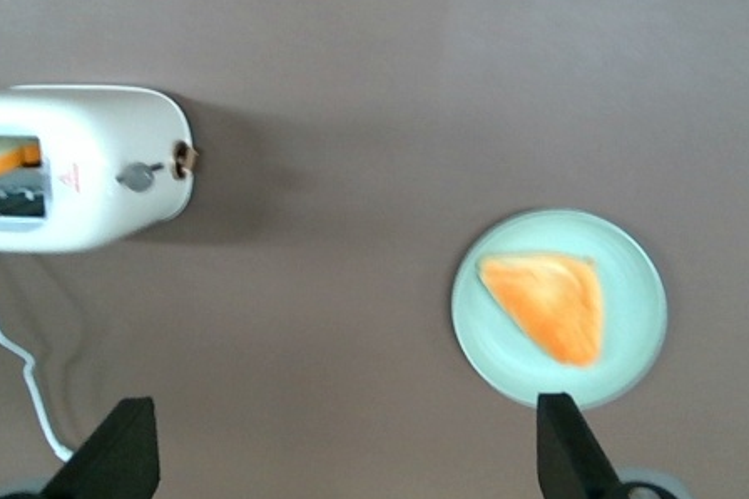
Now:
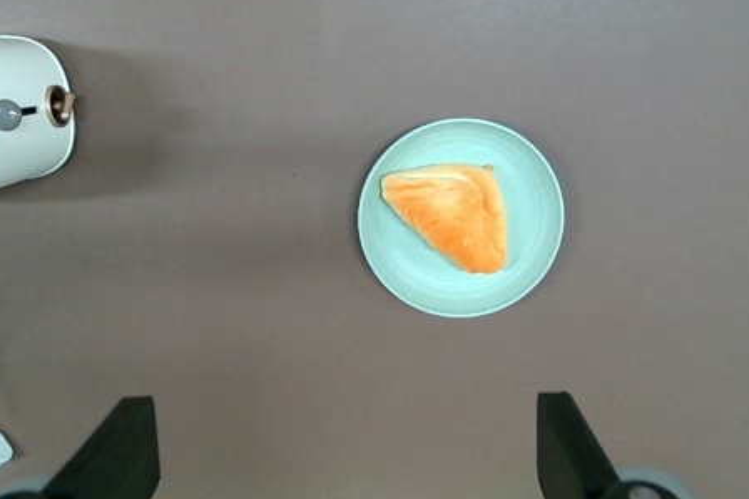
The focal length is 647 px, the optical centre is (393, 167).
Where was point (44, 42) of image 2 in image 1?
[172, 97]
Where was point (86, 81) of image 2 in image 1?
[207, 135]
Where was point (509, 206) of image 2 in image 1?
[607, 302]
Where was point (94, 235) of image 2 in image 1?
[198, 280]
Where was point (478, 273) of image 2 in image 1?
[568, 365]
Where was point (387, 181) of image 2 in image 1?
[485, 264]
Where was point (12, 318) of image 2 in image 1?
[114, 348]
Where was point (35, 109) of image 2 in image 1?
[162, 165]
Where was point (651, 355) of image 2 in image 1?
[742, 471]
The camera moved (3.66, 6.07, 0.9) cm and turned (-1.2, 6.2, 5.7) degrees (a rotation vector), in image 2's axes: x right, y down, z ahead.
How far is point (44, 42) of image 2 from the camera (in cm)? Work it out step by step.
In image 1: (172, 97)
Lens distortion: small
With the camera's turn undone = (172, 97) rotated by (1.2, -6.2, -5.7) degrees = (83, 107)
Disparity in y = 107 - 42 = 65 px
Pixels from centre = 107 - 167 = -60 px
Depth = (focal length × move down - pixels from centre × move ahead) / disparity = (647 × 6.07 - (-60) × 0.9) / 65 = (3927.29 - (-54)) / 65 = 3981.29 / 65 = 61.3 cm
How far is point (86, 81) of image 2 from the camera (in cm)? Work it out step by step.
In image 1: (207, 135)
Lens distortion: small
With the camera's turn undone = (207, 135) rotated by (1.2, -6.2, -5.7) degrees = (125, 143)
Disparity in y = 143 - 81 = 62 px
Pixels from centre = 143 - 167 = -24 px
Depth = (focal length × move down - pixels from centre × move ahead) / disparity = (647 × 6.07 - (-24) × 0.9) / 62 = (3927.29 - (-21.6)) / 62 = 3948.89 / 62 = 63.7 cm
